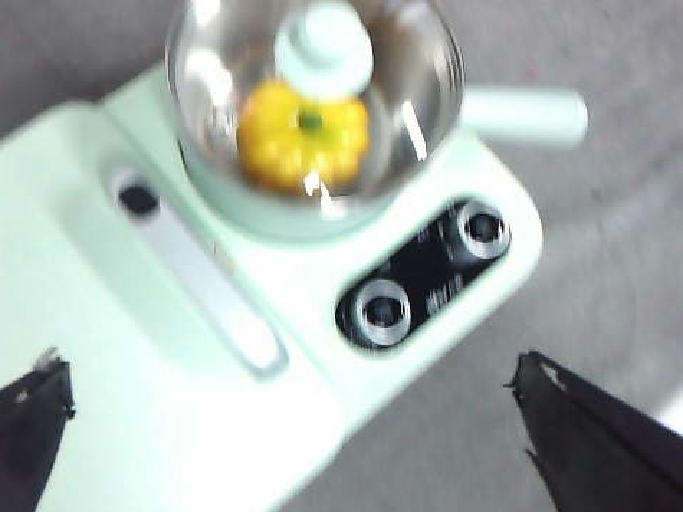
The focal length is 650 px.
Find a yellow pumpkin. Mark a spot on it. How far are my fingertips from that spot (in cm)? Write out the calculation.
Where the fingertips would meet: pixel (301, 376), depth ≈ 12.3 cm
Yellow pumpkin: pixel (302, 137), depth ≈ 34.1 cm
Forward = object depth - fingertip depth = 34.1 - 12.3 = 21.8 cm
Right of the fingertips ≈ 0.3 cm
Down from the fingertips ≈ -7.3 cm
Distance = sqrt(forward^2 + right^2 + down^2) = sqrt(21.8^2 + 0.3^2 + (-7.3)^2) = 23.0 cm
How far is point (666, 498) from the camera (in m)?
0.079
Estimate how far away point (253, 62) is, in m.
0.355
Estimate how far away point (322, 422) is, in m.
0.351
